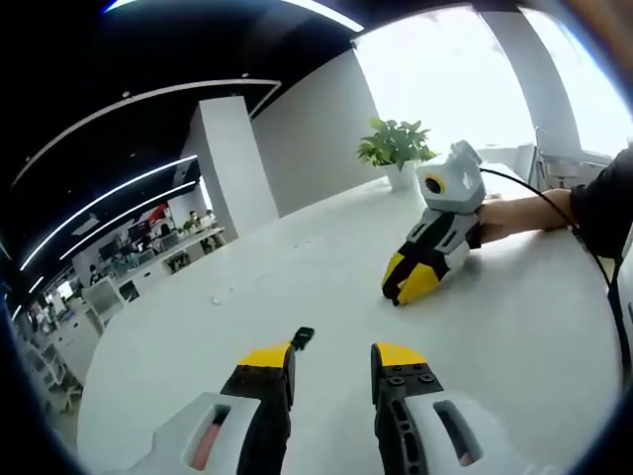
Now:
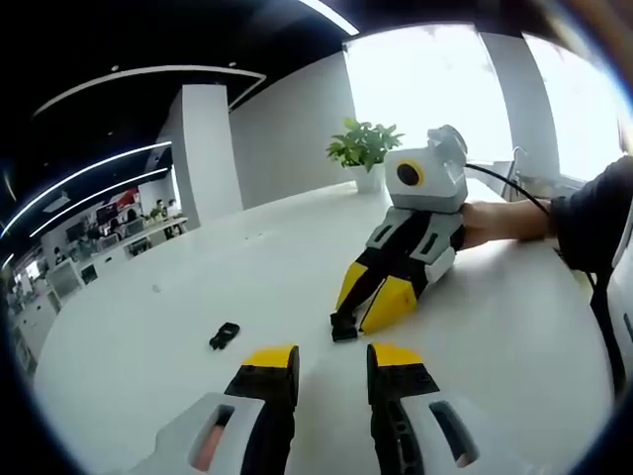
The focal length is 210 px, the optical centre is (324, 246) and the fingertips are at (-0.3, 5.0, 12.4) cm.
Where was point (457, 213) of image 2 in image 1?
[473, 213]
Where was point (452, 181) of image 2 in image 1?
[467, 188]
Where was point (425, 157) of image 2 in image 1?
[445, 171]
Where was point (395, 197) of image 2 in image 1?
[427, 200]
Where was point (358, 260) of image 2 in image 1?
[399, 251]
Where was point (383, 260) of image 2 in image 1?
[415, 251]
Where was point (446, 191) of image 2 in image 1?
[463, 196]
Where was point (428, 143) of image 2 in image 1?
[447, 159]
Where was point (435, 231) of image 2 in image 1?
[455, 228]
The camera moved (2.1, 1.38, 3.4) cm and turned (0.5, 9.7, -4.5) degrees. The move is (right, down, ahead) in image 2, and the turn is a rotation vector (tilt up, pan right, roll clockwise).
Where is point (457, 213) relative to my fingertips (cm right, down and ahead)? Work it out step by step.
Same point in image 1: (473, 213)
Lens distortion: too large to triangulate
Estimated depth ≈ 17.0 cm
Right of the camera ≈ 12.8 cm
Down from the camera ≈ -3.2 cm
From the fingertips = (right, down, depth) - fingertips = (12.8, -3.2, 17.0) - (-0.3, 5.0, 12.4) = (13.1, -8.2, 4.6) cm
Between the fingers? no
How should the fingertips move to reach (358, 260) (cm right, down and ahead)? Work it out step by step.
Same point in image 1: (399, 251)
Lens distortion: small
Without the rotation = (399, 251) rotated by (-0.5, -9.7, 4.5) degrees = (360, 257)
Parallax in y = 257 - 260 = -3 px, too small to triangulate
Estimated depth ≈ 19.3 cm
Right of the camera = (x - centre x) * depth / focal length = (358 - 324) * 19.3 / 210 = 3.1 cm
Down from the camera = (y - centre y) * depth / focal length = (260 - 246) * 19.3 / 210 = 1.3 cm
From the fingertips = (right, down, depth) - fingertips = (3.1, 1.3, 19.3) - (-0.3, 5.0, 12.4) = (3.4, -3.7, 6.9) cm
Between the fingers? no
